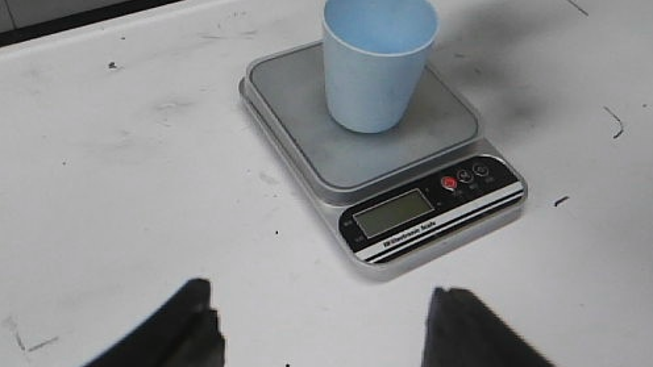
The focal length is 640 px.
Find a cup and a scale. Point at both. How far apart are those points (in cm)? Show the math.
Cup: at (381, 25), depth ≈ 45.1 cm
Scale: at (407, 192), depth ≈ 44.7 cm
Gap in the image plane ≈ 11.8 cm
Depth gap = 45.1 − 44.7 = 0.4 cm
Distance = √(gap in the image plane² + depth gap²) = √(11.8² + 0.4²) = 11.8 cm
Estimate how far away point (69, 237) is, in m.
0.430
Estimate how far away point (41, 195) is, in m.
0.450
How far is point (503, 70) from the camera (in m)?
0.577
